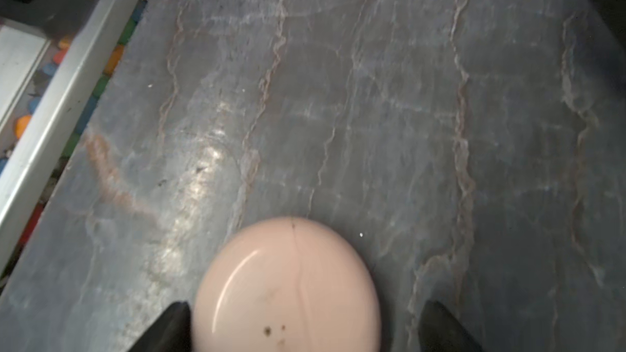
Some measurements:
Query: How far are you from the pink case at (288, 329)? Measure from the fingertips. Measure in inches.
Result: approx. 0.5 in
